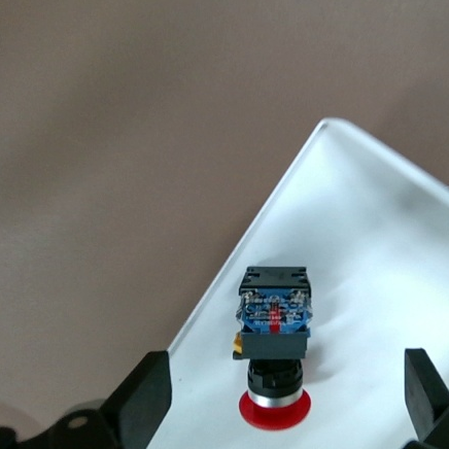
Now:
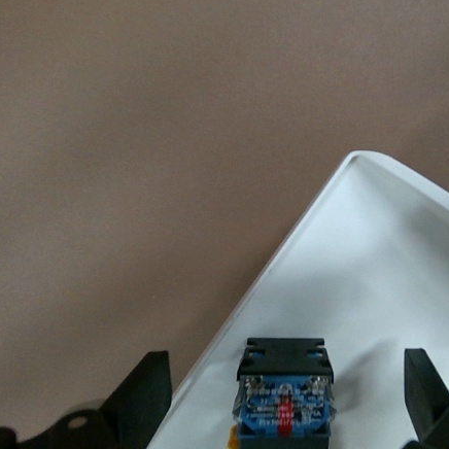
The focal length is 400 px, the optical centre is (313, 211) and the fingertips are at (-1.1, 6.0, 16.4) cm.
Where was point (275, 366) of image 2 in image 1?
[266, 283]
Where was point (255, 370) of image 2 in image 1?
[251, 285]
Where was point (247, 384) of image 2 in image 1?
[246, 296]
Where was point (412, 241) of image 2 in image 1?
[376, 191]
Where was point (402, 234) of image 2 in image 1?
[366, 186]
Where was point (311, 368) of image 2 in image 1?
[293, 283]
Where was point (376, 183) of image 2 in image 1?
[343, 146]
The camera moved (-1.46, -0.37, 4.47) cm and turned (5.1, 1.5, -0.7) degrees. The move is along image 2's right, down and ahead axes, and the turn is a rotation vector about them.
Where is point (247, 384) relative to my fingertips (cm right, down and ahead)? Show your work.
Same point in image 1: (246, 296)
Lens distortion: small
Without the rotation = (246, 296) rotated by (-5.1, -1.5, 0.7) degrees = (232, 334)
Shift in y = 334 - 384 = -50 px
Pixels from centre = 334 - 211 = 123 px
Depth = (focal length * move down - pixels from centre * move ahead) / shift = (400 * (-0.37) - 123 * 4.47) / (-50) = (-148 - 549.81) / (-50) = -697.81 / (-50) = 14.0 cm
Right of the camera = (x - centre x) * depth / focal length = (247 - 313) * 14.0 / 400 = -2.3 cm
Down from the camera = (y - centre y) * depth / focal length = (384 - 211) * 14.0 / 400 = 6.1 cm
Offset = (right, down, depth) - fingertips = (-2.3, 6.1, 14.0) - (-1.1, 6.0, 16.4) = (-1.2, 0.1, -2.4) cm
If I closed now, would that point be between the fingertips? yes
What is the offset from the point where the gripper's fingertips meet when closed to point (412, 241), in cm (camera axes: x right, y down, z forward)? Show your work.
Same point in image 1: (376, 191)
Lens distortion: small
Without the rotation = (376, 191) rotated by (-5.1, -1.5, 0.7) degrees = (365, 227)
Shift in x = 365 - 412 = -47 px
Pixels from centre = 365 - 313 = 52 px
Depth = (focal length * move right - pixels from centre * move ahead) / shift = (400 * (-1.46) - 52 * 4.47) / (-47) = (-584 - 232.44) / (-47) = -816.44 / (-47) = 17.4 cm
Right of the camera = (x - centre x) * depth / focal length = (412 - 313) * 17.4 / 400 = 4.3 cm
Down from the camera = (y - centre y) * depth / focal length = (241 - 211) * 17.4 / 400 = 1.3 cm
Offset = (right, down, depth) - fingertips = (4.3, 1.3, 17.4) - (-1.1, 6.0, 16.4) = (5.4, -4.7, 1.0) cm
If I closed now, would that point be between the fingertips? no
